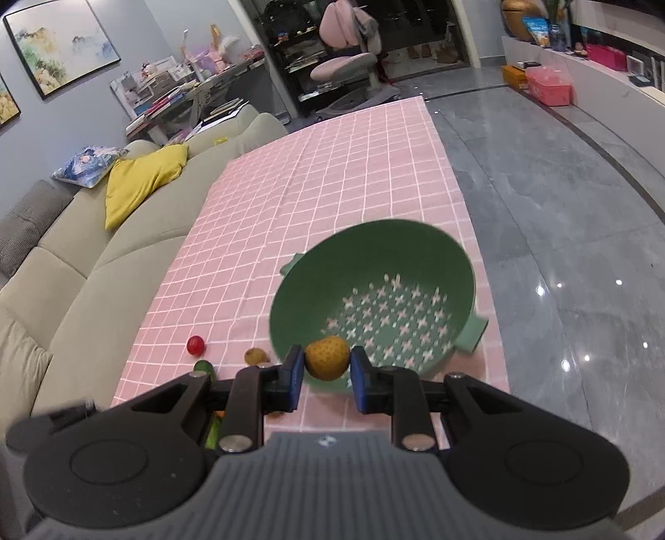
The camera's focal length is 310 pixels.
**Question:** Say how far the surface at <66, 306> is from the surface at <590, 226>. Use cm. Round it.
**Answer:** 193

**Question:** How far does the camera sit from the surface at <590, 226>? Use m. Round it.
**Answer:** 0.73

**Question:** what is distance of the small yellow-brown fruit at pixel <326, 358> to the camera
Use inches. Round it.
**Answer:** 5

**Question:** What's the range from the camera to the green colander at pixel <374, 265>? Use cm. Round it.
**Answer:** 37

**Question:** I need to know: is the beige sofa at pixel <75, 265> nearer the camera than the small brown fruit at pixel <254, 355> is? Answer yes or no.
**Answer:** no

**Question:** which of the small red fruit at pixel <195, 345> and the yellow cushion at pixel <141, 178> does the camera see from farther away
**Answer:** yellow cushion

